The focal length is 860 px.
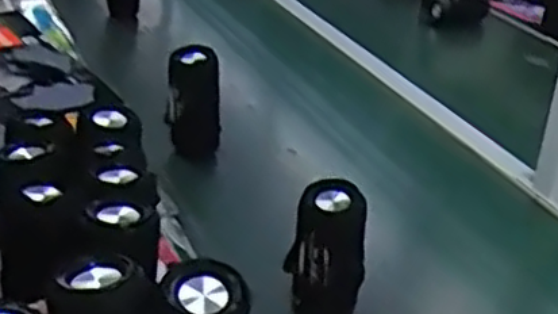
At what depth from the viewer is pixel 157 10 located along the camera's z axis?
2714 millimetres

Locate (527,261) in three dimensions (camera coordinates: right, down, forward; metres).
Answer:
(0.379, 0.161, 1.281)

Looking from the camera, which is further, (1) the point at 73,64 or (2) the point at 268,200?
(1) the point at 73,64

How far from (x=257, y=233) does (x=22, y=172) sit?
0.317 meters

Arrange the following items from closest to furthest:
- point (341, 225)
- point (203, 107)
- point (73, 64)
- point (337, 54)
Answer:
1. point (341, 225)
2. point (203, 107)
3. point (73, 64)
4. point (337, 54)

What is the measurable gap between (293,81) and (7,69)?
531 mm

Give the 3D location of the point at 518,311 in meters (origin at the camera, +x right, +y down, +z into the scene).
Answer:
(0.352, 0.228, 1.235)

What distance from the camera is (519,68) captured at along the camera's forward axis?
213.8 cm

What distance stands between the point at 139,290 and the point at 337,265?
0.286m

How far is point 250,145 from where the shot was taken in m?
1.232

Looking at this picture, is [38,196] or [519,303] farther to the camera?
[519,303]

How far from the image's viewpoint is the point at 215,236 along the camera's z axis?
1041 millimetres

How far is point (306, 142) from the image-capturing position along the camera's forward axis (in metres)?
1.717

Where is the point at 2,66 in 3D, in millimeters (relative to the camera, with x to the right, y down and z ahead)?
(-451, -147, 1462)

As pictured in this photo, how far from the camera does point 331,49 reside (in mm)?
1704

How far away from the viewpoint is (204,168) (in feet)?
4.048

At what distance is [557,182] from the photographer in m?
1.152

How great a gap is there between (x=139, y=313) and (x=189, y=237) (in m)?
0.432

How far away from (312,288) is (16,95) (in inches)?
27.11

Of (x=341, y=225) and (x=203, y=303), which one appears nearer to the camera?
(x=203, y=303)

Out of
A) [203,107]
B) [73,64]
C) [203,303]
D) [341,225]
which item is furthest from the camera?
[73,64]

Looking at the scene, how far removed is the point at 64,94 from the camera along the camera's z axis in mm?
1375

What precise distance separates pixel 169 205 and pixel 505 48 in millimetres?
1327
